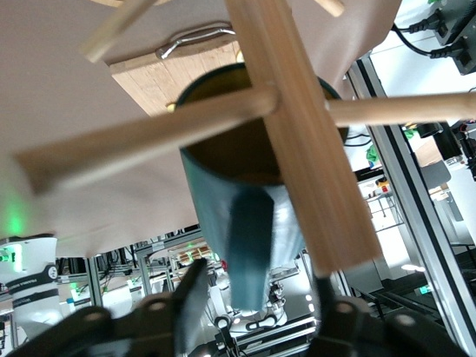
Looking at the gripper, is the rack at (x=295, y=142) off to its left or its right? Right
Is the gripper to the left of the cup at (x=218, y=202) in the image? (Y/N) N
